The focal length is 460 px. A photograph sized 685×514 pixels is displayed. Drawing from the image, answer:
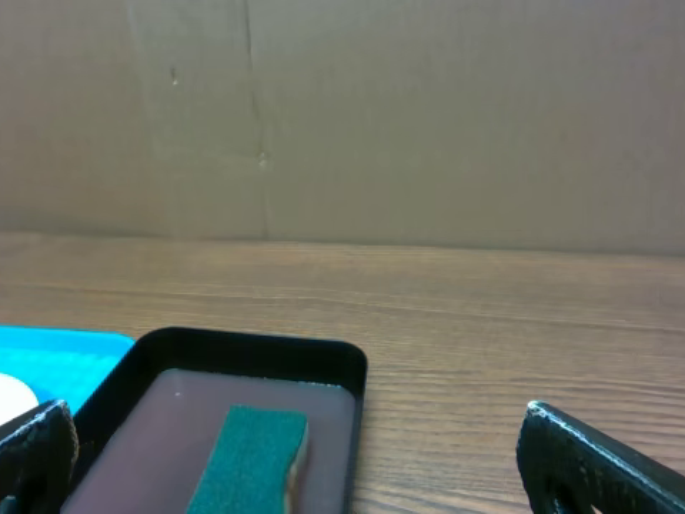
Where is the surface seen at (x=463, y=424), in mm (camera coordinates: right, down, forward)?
(85, 120, 342)

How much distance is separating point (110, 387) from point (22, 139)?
0.511 meters

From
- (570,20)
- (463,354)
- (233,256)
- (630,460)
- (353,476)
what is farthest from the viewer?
(233,256)

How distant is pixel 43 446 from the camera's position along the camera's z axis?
0.079 metres

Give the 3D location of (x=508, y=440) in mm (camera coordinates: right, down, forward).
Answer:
(113, 126, 329)

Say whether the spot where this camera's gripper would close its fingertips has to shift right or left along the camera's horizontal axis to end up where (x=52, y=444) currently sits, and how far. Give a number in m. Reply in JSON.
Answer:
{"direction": "left", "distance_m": 0.045}

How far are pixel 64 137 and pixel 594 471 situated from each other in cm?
72.2

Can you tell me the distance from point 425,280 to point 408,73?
23.5 cm

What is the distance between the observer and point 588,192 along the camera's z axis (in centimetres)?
57.4

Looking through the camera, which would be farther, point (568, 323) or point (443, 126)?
point (443, 126)

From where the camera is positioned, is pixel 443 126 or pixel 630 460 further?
pixel 443 126

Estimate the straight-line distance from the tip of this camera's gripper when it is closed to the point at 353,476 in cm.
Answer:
20.9

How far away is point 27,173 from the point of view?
0.657 metres

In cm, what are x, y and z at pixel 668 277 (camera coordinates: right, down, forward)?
(35.8, 2.3, 54.8)

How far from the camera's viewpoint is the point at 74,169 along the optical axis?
638mm

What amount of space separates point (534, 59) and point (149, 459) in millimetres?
526

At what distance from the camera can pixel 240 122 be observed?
57.6 centimetres

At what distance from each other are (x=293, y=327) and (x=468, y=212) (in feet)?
0.930

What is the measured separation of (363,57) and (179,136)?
0.256m

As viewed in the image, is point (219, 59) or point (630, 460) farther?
point (219, 59)

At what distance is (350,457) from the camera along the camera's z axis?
29.8 cm

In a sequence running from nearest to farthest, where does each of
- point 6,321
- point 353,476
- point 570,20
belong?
point 353,476
point 6,321
point 570,20

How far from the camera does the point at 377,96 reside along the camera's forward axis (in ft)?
1.795

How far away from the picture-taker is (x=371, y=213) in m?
0.616

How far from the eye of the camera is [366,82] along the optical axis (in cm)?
54.1

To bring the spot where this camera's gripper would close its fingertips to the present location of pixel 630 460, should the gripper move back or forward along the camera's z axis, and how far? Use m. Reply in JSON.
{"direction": "back", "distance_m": 0.022}

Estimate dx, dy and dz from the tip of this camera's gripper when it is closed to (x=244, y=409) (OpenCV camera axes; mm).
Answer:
(-56, 68, 213)
